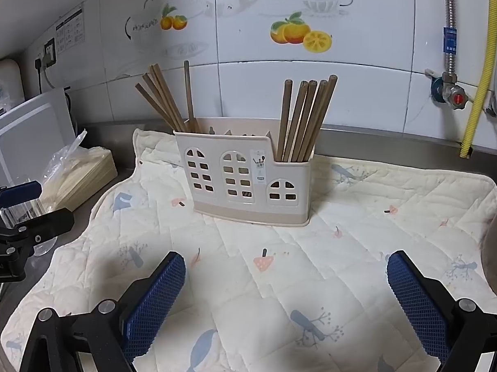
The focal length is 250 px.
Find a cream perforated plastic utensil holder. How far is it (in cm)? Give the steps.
Location: (236, 181)
Edges: (240, 221), (244, 118)
Span in the image = sqrt((244 - 240)^2 + (221 - 118)^2) = 103 px
Real span ≈ 15.3 cm
Distance = focal length * real span / span in the image = 250 * 15.3 / 103 = 37.1 cm
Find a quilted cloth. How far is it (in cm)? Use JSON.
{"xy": [286, 334], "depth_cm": 22.5}
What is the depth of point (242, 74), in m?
0.405
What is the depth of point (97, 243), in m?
0.318
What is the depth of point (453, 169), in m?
0.375
